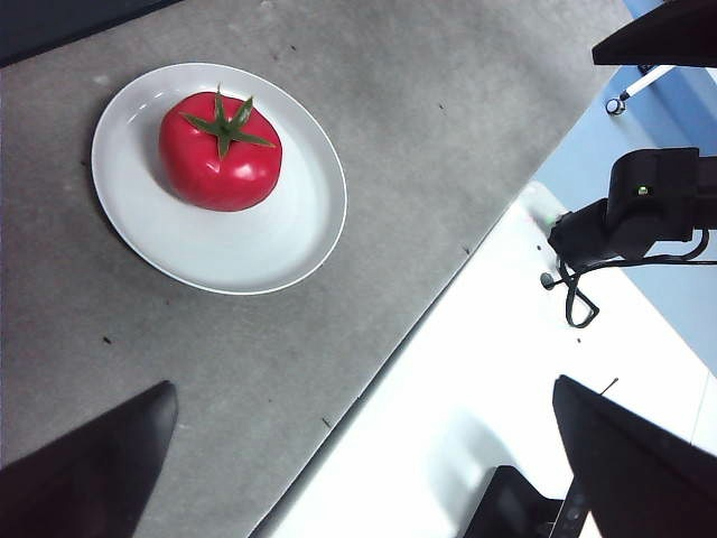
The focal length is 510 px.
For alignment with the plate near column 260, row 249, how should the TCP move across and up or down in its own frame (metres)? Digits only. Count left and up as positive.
[0.082, -0.051]
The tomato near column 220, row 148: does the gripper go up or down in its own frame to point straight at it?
up
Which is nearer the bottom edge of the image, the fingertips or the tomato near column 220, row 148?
the fingertips
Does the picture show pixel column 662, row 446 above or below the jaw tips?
below
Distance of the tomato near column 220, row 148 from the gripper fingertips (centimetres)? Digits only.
25.4
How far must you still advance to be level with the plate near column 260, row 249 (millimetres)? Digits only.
265
